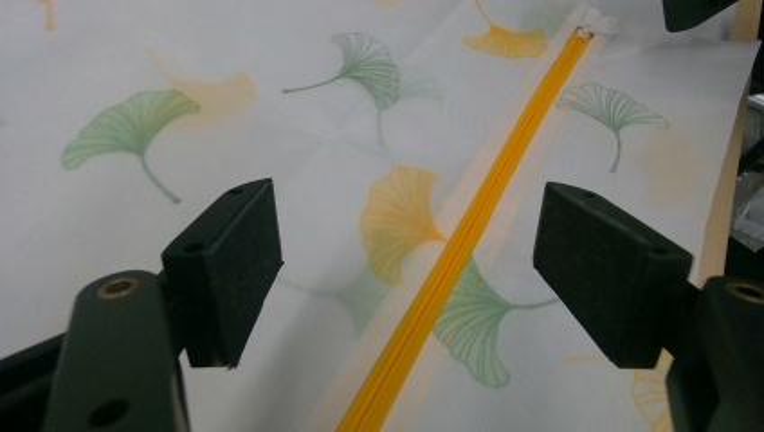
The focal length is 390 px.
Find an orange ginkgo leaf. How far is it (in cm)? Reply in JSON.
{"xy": [399, 227], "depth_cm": 16.1}
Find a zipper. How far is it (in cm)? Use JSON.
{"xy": [454, 256], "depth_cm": 15.8}
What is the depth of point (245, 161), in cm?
16.6
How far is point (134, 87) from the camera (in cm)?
17.8
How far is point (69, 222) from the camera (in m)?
0.14
